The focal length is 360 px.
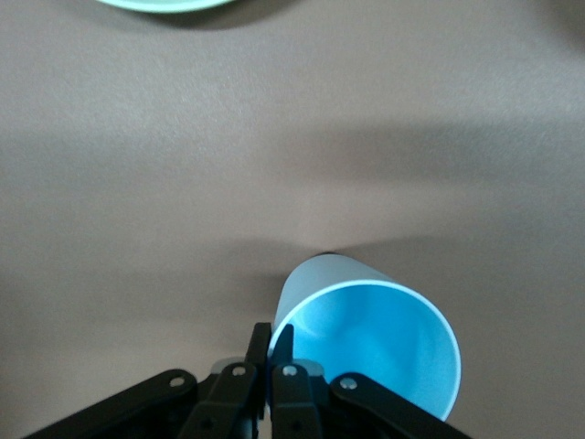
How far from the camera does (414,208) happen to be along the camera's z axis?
0.201m

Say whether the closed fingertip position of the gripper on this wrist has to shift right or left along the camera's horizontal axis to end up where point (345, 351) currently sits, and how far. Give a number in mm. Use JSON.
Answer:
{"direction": "right", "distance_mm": 39}

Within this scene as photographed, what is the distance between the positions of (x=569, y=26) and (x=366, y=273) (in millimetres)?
160

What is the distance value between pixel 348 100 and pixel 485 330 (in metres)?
0.162

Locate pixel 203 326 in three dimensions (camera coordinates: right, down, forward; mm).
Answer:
(-59, 66, 227)

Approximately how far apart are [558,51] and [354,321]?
178 mm

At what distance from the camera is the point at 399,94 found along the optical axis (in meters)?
0.187

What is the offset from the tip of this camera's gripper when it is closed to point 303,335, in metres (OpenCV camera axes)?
(0.015, 0.005, 0.049)

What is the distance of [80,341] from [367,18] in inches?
10.32

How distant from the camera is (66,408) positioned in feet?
0.814

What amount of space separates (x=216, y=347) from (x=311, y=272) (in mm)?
99

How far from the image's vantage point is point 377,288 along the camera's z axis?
19.9cm

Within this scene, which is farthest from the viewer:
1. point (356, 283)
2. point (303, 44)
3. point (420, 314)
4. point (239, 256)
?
point (239, 256)

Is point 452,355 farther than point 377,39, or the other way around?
point 377,39

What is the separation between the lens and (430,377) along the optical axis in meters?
0.151

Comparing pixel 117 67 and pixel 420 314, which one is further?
pixel 117 67

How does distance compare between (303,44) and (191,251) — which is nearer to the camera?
(303,44)

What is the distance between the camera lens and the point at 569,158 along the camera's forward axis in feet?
0.624

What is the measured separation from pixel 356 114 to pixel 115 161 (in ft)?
0.455

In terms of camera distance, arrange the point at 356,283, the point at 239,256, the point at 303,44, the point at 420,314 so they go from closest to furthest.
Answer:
the point at 356,283 → the point at 420,314 → the point at 303,44 → the point at 239,256

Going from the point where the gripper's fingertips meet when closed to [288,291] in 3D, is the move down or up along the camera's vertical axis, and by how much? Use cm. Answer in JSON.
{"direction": "up", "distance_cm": 3.0}

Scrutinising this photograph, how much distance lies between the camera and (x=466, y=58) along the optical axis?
7.12 inches

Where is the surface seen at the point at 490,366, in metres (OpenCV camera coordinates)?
(0.124, 0.091, 0.223)

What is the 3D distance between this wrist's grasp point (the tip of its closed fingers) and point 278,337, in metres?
0.037

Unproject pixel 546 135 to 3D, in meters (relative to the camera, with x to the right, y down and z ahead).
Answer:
(0.134, -0.047, 0.188)

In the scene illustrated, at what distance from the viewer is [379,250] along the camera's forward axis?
0.208 meters

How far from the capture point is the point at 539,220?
0.199m
